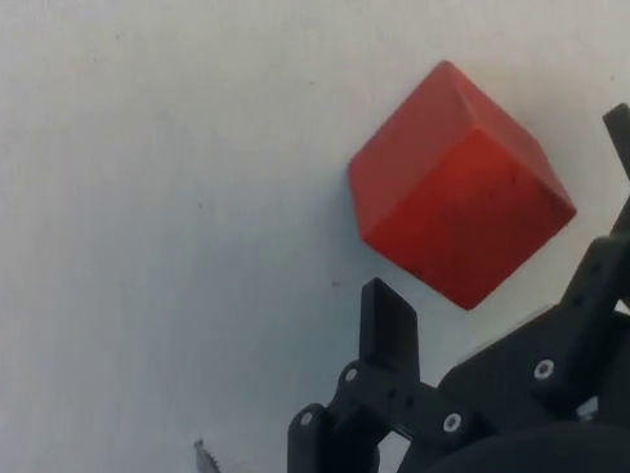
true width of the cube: 66 mm.
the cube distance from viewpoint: 228 mm.
